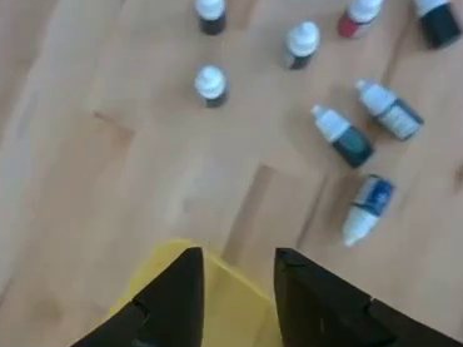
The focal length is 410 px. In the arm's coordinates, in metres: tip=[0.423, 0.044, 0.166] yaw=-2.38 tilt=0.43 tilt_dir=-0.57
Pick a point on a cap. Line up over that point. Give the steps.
Cap: pixel (303, 35)
Where the gripper would land: (250, 241)
Offset right in the picture ≈ 0.031 m
Offset up in the picture ≈ 0.122 m
Picture right, in the arm's axes = (cos(yaw), sin(yaw)) = (cos(-2.38), sin(-2.38)) = (-0.724, -0.690)
Picture up, in the arm's axes = (-sin(yaw), cos(yaw)) = (0.690, -0.724)
Move = offset right * picture right + offset up * picture up = 0.031 * (-0.724, -0.690) + 0.122 * (0.690, -0.724) = (0.062, -0.110) m
New position = tip + move = (0.423, 0.044) + (0.062, -0.110) = (0.485, -0.066) m
Length of the move = sqrt(0.062^2 + (-0.110)^2) = 0.126 m
Lined up to begin with (within 0.02 m)? 0.126 >= 0.02, so no
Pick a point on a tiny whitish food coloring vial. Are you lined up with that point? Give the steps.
Tiny whitish food coloring vial: pixel (392, 113)
Where the gripper would land: (250, 241)
Offset right in the picture ≈ 0.089 m
Offset up in the picture ≈ 0.082 m
Picture right, in the arm's axes = (cos(yaw), sin(yaw)) = (cos(-2.38), sin(-2.38)) = (-0.724, -0.690)
Picture up, in the arm's axes = (-sin(yaw), cos(yaw)) = (0.690, -0.724)
Move = offset right * picture right + offset up * picture up = 0.089 * (-0.724, -0.690) + 0.082 * (0.690, -0.724) = (-0.008, -0.121) m
New position = tip + move = (0.423, 0.044) + (-0.008, -0.121) = (0.415, -0.077) m
Length of the move = sqrt((-0.008)^2 + (-0.121)^2) = 0.121 m
Lined up (within 0.02 m)? 0.121 >= 0.02, so no
